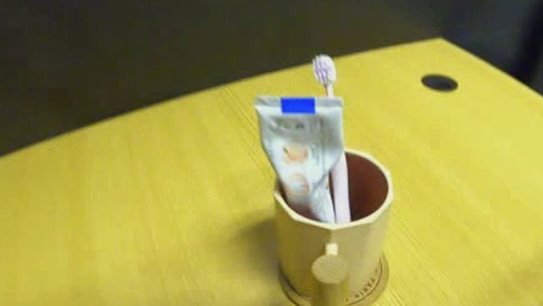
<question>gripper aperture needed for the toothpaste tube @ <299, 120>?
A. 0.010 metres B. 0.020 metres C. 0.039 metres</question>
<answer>C</answer>
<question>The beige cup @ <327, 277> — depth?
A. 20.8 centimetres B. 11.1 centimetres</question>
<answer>A</answer>
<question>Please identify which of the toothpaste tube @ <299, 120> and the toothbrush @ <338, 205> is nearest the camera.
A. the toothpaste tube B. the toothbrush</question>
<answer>A</answer>
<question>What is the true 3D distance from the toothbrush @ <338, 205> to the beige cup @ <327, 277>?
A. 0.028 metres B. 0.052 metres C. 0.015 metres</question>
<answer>B</answer>
